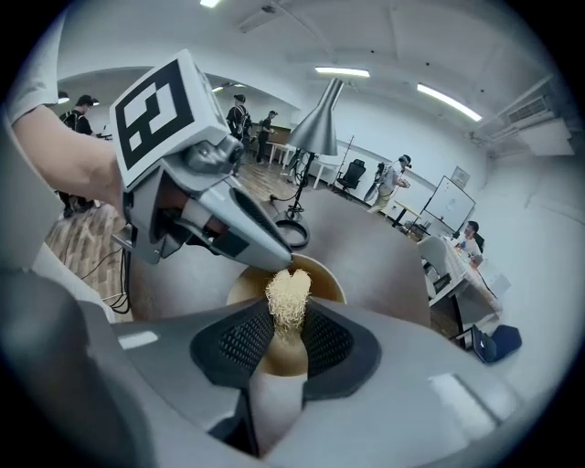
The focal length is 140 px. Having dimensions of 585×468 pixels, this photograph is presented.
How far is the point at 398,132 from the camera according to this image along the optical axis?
247.8 centimetres

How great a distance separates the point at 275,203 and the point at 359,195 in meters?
3.82

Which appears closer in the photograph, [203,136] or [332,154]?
[203,136]

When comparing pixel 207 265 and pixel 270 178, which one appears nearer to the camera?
pixel 207 265

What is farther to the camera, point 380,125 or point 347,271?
point 380,125

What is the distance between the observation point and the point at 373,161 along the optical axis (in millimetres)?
3159

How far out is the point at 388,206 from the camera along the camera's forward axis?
129.91 inches

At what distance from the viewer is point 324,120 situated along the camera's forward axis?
0.28 meters

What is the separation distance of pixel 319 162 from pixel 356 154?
44.20 inches

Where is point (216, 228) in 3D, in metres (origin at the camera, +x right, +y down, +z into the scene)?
(-0.055, -0.001, 0.094)

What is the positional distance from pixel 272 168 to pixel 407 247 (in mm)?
4214

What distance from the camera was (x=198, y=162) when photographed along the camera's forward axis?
78 mm

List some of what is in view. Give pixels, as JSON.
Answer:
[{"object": "straw-coloured fibre scrubber", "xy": [288, 298]}]

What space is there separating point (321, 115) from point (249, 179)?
2906 millimetres

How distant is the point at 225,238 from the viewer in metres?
0.09

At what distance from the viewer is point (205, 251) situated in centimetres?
31.9

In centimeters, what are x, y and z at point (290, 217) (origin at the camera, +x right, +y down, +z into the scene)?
(-0.2, -5.1, 53.4)

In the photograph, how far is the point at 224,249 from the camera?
10.0 cm
